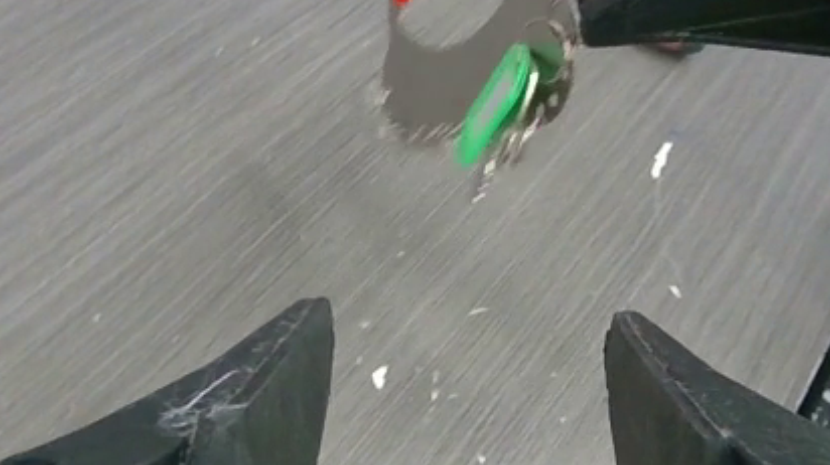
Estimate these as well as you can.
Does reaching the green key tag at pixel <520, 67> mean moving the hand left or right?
Right.
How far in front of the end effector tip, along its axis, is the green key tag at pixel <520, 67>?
10.3 cm.
